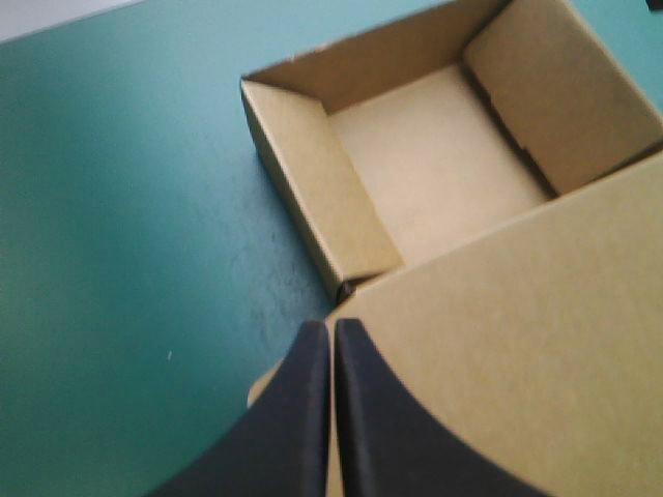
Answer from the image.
<question>How far from the tray near [436, 167] is the surface at [104, 417]? Give it in centimetres. Roughly is fine. Digits only.</question>
<answer>36</answer>
<question>30 cm — is the tray near [436, 167] closer than that to the camera?</question>
<answer>Nope</answer>
<question>Of the surface at [485, 123] and the surface at [299, 452], which one is farther from the camera?</question>
<answer>surface at [485, 123]</answer>
